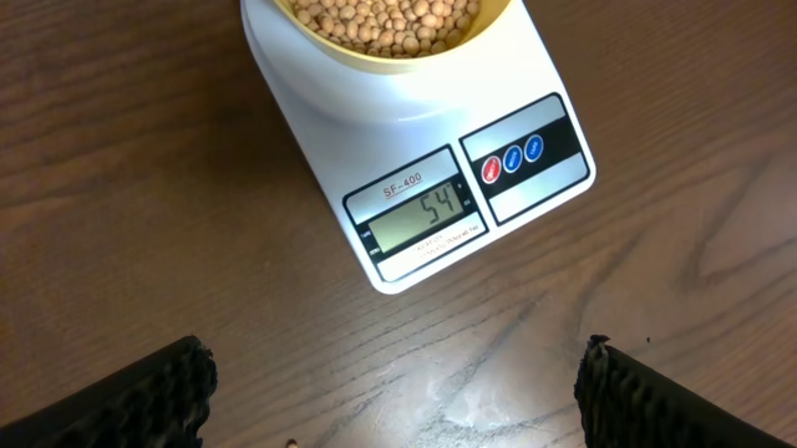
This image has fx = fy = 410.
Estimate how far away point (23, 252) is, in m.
0.214
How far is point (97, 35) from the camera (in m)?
0.223
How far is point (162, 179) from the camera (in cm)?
22.5
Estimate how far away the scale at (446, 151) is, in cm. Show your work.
True span ≈ 14.9 cm
Edge pixels: (306, 153), (538, 36)
Span in pixels = sqrt((538 - 306)^2 + (153 - 36)^2) = 260 px
Depth = focal length * true span / span in pixels = 410 * 14.9 / 260 = 23.5 cm
